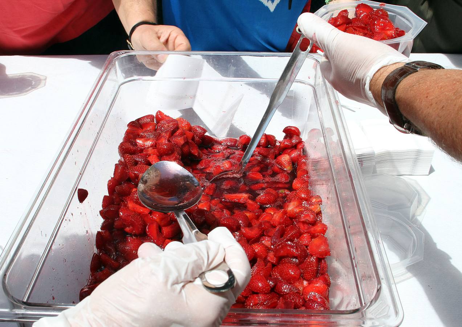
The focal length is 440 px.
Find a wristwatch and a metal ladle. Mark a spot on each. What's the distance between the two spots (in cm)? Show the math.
Wristwatch: at (392, 93), depth ≈ 47.6 cm
Metal ladle: at (272, 104), depth ≈ 56.2 cm
Offset across the image ≈ 12.0 cm
Depth offset = 56.2 - 47.6 = 8.6 cm
Total distance = sqrt(offset across the image^2 + depth offset^2) = sqrt(12.0^2 + 8.6^2) = 14.8 cm
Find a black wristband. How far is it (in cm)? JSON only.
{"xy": [133, 30], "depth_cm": 82.0}
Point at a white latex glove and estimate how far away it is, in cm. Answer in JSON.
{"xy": [348, 57], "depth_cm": 54.3}
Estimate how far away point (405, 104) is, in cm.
46.0
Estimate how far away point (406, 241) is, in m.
0.548
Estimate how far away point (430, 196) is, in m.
0.619
